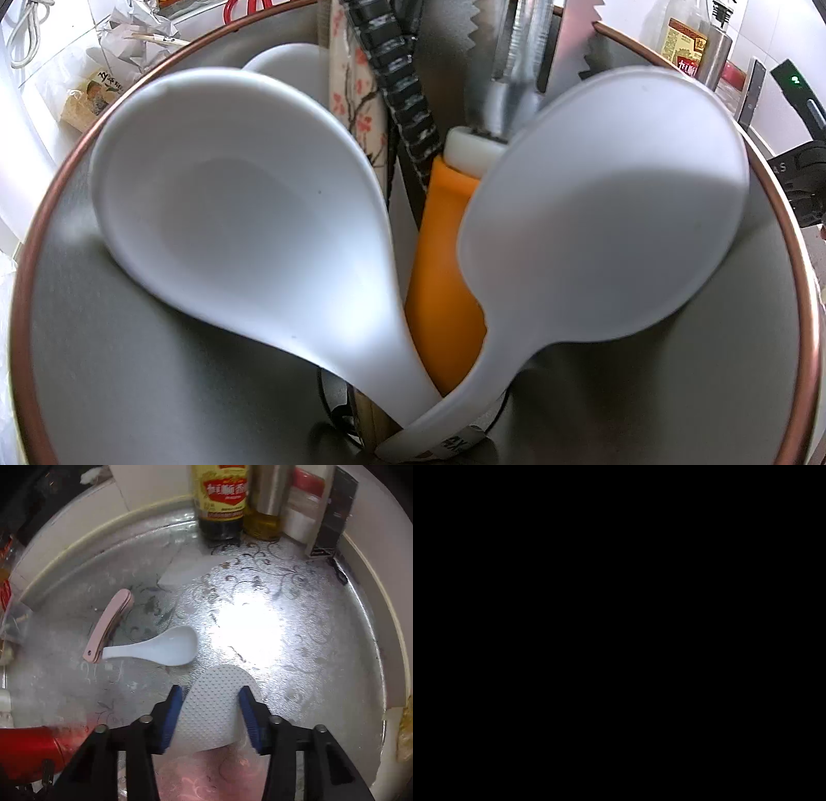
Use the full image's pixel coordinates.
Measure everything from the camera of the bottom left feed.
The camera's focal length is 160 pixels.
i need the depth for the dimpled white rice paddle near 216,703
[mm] 117 millimeters
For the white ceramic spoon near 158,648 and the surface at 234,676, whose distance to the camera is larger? the white ceramic spoon near 158,648
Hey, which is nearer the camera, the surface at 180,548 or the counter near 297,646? the counter near 297,646
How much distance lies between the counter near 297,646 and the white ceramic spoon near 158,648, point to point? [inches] 5.5 inches
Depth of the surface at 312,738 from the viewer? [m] 0.061 meters
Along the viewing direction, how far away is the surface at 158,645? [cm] 15.2 centimeters
